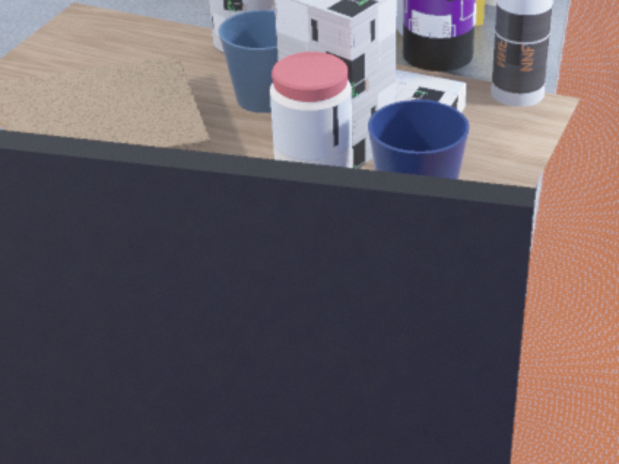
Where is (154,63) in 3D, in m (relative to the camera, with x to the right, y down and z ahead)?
(-0.154, -0.168, 1.241)

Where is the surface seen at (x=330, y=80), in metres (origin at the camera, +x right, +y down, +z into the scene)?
(0.018, -0.126, 1.032)

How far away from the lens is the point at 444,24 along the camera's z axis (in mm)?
1256

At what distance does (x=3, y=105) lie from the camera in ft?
3.882

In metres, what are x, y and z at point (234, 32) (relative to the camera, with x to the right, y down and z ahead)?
(-0.074, -0.198, 1.237)

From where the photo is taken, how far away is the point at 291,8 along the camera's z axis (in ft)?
3.577

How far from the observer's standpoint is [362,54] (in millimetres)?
1083

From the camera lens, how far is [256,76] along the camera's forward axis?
3.938 feet

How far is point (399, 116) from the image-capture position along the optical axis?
3.499 feet

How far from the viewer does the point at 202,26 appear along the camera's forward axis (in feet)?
4.542

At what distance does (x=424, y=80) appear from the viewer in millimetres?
1219

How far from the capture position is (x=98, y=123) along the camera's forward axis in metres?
1.153
